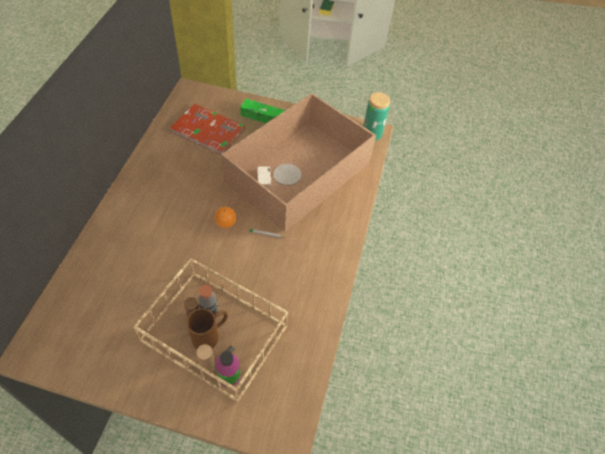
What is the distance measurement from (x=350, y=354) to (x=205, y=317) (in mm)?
1099

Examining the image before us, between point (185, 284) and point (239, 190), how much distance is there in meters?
0.334

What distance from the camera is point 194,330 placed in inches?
50.69

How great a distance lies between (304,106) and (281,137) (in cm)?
12.2

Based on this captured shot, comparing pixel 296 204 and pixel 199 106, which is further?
pixel 199 106

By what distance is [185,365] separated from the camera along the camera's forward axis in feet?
3.989

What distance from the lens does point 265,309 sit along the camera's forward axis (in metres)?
1.350

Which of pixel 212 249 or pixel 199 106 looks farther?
pixel 199 106

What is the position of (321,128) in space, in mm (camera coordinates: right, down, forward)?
(63, -323, 1728)

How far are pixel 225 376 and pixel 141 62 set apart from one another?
0.961m

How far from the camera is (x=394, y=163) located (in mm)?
2874

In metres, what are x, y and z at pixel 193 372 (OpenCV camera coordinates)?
(-0.258, 0.343, 1.235)

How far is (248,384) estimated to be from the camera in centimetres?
122.7

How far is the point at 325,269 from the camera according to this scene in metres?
1.430

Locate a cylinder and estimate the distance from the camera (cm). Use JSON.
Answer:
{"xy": [205, 358], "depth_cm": 117.8}

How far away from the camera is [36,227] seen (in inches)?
49.22

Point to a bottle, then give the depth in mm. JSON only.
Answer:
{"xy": [207, 299], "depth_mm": 1243}

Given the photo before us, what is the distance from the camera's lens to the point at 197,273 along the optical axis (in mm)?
1400

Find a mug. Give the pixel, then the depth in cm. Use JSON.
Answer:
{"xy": [203, 324], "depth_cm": 129.9}

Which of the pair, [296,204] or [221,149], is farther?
[221,149]
